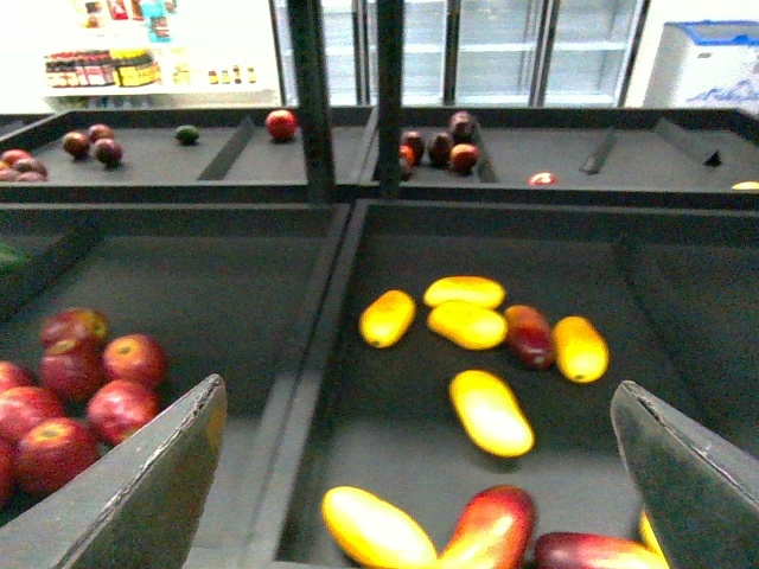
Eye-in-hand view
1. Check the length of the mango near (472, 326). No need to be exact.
12 cm
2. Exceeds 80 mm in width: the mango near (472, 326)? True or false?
False
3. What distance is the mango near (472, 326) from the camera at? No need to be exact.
68 cm
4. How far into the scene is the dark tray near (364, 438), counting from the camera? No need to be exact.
57 cm
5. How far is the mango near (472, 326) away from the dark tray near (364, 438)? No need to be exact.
22 cm
